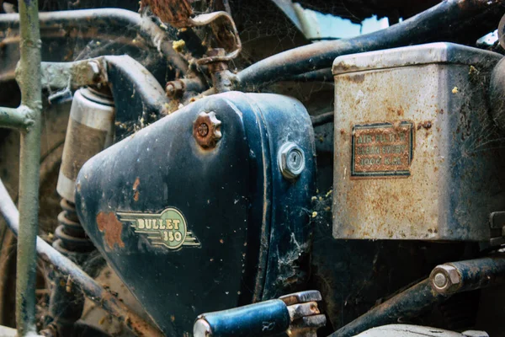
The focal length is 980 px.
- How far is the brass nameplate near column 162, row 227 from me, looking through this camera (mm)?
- 1018mm
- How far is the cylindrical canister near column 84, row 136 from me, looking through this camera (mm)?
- 1230mm
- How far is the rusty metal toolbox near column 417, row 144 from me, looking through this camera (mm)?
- 903mm
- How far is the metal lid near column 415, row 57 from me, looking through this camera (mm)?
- 909mm
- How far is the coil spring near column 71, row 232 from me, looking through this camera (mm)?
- 1267mm
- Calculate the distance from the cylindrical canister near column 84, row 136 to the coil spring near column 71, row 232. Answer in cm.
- 13.1cm
